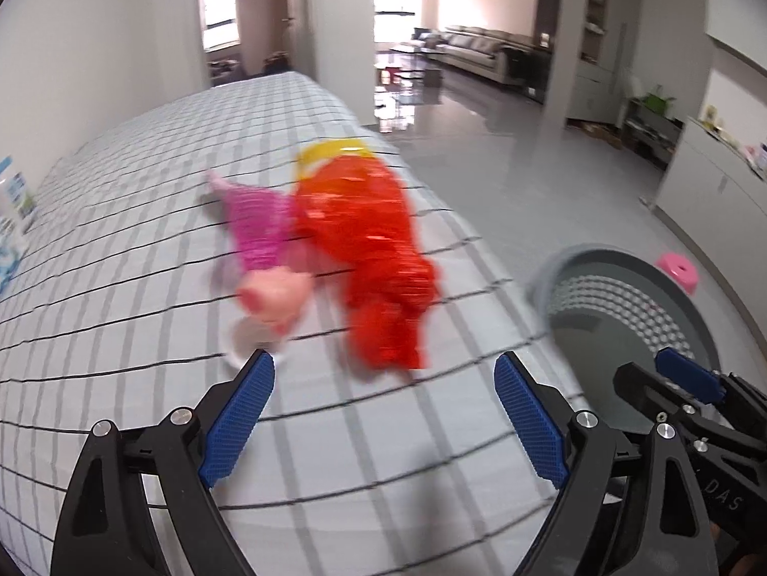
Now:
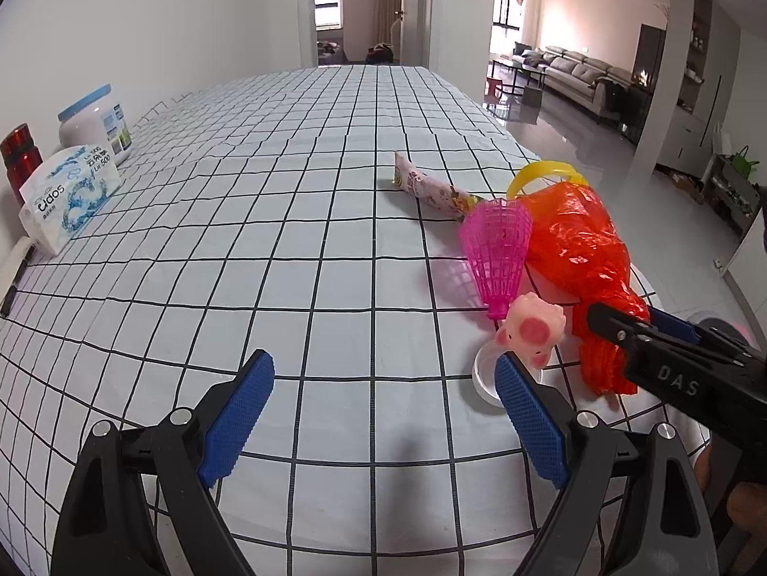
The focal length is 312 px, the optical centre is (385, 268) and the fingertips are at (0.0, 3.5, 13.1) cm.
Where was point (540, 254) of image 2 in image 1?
[317, 229]
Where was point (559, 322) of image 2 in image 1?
[285, 290]
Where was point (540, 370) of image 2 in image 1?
[286, 339]
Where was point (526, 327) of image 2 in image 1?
[245, 298]
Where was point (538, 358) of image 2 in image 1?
[273, 327]
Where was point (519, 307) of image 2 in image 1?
[244, 281]
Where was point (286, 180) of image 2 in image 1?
[134, 215]
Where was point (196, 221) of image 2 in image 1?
[73, 265]
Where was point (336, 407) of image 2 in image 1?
[137, 389]
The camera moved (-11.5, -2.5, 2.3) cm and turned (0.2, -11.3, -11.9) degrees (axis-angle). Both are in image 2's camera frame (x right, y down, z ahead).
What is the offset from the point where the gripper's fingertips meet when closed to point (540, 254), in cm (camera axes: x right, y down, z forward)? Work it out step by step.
Same point in image 1: (317, 229)
Lens distortion: too large to triangulate
Depth by eye ≈ 19.9 cm
Right of the camera ≈ 10.8 cm
Down from the camera ≈ -1.0 cm
From the fingertips = (right, down, depth) - fingertips = (10.8, -1.0, 19.9) - (0.0, 3.5, 13.1) = (10.8, -4.5, 6.8) cm
Would the fingertips close on that exact spot? no
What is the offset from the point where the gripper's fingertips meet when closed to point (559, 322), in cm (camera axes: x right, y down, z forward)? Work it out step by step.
Same point in image 1: (285, 290)
Lens distortion: too large to triangulate
Depth by eye ≈ 13.8 cm
Right of the camera ≈ 8.8 cm
Down from the camera ≈ 2.7 cm
From the fingertips = (right, down, depth) - fingertips = (8.8, 2.7, 13.8) - (0.0, 3.5, 13.1) = (8.8, -0.8, 0.7) cm
Would the fingertips close on that exact spot? no
